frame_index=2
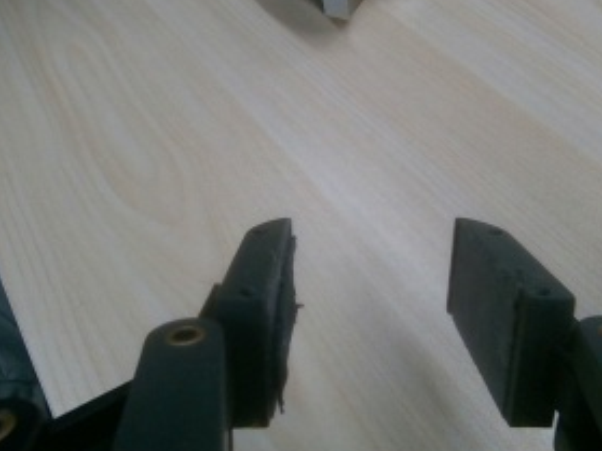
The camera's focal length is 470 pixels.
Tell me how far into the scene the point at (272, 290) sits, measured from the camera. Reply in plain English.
About 7.7 cm from the camera.
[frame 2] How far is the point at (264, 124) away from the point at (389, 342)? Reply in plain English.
Just about 10.1 cm.
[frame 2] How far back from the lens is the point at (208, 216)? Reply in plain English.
Its depth is about 17.4 cm.
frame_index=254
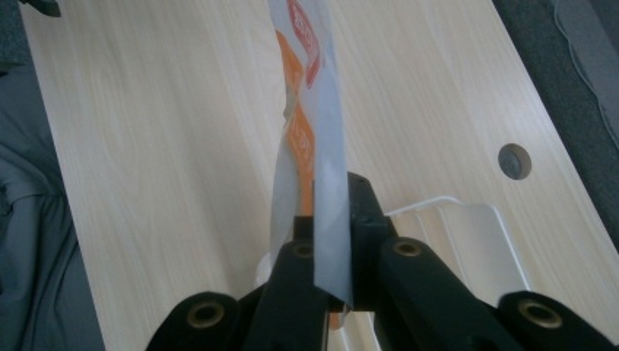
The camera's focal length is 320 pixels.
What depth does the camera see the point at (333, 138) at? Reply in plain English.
It's roughly 8.0 cm from the lens.
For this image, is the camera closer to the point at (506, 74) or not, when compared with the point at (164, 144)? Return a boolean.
false
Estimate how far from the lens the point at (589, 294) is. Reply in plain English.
Roughly 38.8 cm from the viewpoint.
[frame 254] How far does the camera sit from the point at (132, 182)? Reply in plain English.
Roughly 33.7 cm from the viewpoint.
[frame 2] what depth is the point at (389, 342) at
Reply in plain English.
Around 14.1 cm.
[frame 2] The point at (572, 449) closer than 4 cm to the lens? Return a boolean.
false
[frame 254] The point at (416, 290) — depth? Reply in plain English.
It's 6.0 cm away.
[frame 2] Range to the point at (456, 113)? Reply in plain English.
It's roughly 17.9 cm from the lens.
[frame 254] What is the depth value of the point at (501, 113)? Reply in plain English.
About 42.2 cm.
